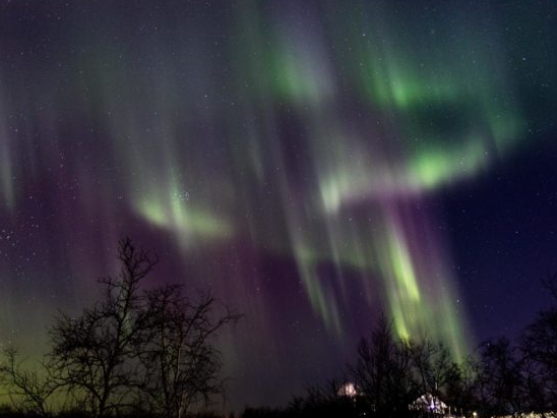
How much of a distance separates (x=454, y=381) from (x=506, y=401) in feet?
79.4

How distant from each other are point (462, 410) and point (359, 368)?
1030 centimetres

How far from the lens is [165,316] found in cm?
1237

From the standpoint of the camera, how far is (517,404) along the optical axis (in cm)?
2489

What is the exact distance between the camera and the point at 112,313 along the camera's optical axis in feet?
37.6

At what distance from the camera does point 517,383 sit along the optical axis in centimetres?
2048

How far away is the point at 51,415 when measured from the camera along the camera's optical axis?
1020 centimetres

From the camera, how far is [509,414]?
3065 cm

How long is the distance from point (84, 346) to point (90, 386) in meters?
0.82

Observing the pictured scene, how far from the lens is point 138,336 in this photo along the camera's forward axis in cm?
1161

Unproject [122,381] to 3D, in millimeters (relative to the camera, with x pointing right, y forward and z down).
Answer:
(-2934, 10975, 3272)

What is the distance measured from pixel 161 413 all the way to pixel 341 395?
123 feet

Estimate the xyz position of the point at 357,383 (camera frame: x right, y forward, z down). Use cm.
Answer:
(644, 4596, 1427)

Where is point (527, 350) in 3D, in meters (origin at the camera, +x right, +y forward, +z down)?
(8.25, 18.34, 4.70)

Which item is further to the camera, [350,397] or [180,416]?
[350,397]

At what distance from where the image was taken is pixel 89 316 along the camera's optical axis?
454 inches

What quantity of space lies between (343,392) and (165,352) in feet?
129

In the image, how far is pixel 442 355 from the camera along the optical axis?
5720 centimetres

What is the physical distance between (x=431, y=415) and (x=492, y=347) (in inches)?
531
